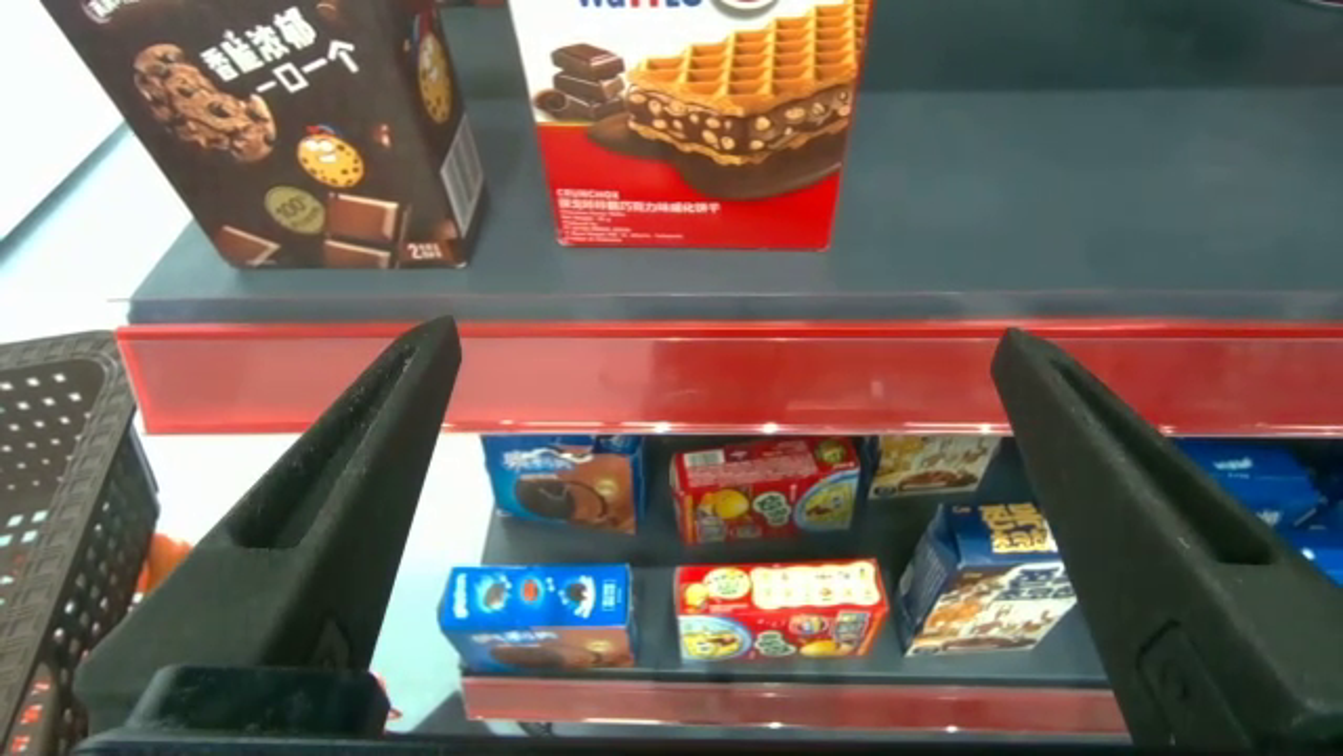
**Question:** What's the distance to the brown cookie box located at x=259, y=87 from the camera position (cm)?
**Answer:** Its depth is about 18.3 cm.

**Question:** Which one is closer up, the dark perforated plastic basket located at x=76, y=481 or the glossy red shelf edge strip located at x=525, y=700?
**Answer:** Closer: the dark perforated plastic basket

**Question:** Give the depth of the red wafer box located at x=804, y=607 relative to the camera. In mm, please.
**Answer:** Roughly 457 mm from the viewpoint.

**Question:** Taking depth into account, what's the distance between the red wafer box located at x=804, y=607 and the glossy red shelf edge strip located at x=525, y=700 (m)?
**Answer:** Estimated: 0.223 m.

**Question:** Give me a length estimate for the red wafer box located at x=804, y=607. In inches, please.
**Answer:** Maybe 5.5 in.

